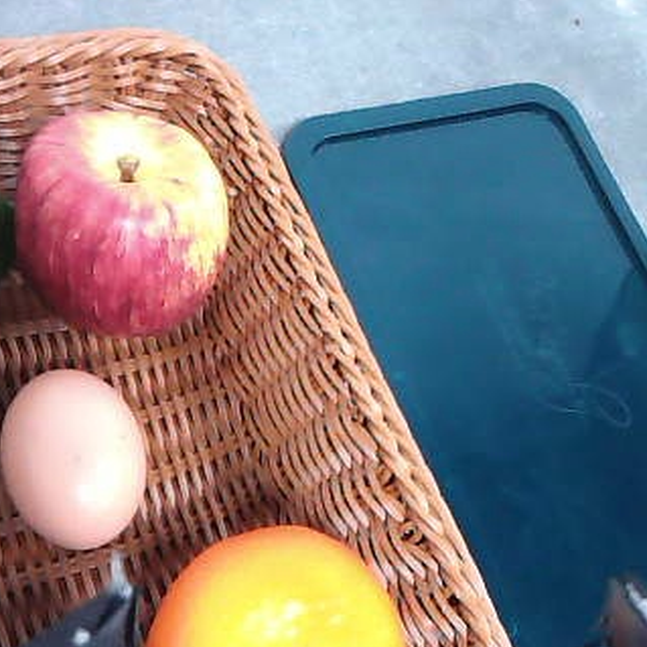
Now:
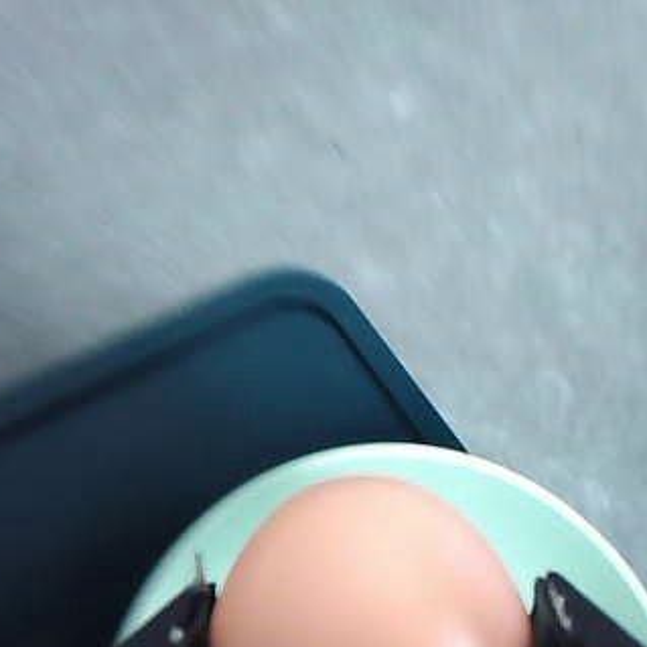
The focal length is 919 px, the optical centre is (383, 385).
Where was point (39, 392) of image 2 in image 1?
[385, 115]
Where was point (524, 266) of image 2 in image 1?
out of view
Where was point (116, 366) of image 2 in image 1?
[430, 114]
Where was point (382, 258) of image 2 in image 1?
[598, 99]
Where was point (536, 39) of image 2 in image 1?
out of view
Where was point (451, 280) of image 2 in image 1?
[641, 125]
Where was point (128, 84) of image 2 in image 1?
out of view
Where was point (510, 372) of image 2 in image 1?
out of view
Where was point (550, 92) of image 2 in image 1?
out of view
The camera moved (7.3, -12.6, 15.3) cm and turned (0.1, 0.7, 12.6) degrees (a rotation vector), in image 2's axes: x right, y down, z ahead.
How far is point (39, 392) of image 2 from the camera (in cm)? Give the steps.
In image 1: (385, 115)
Lens distortion: small
With the camera's turn undone = (385, 115) rotated by (-0.1, -0.7, -12.6) degrees = (315, 124)
Disparity in x = 315 - 39 = 276 px
Pixels from centre = 315 - 383 = -68 px
Depth = (focal length × move right - pixels from centre × move ahead) / disparity = (919 × 7.3 - (-68) × 15.3) / 276 = (6708.7 - (-1040.4)) / 276 = 7749.1 / 276 = 28.1 cm
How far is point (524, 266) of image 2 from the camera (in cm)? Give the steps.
In image 1: out of view, so can't triangulate
Depth ≈ 35.9 cm
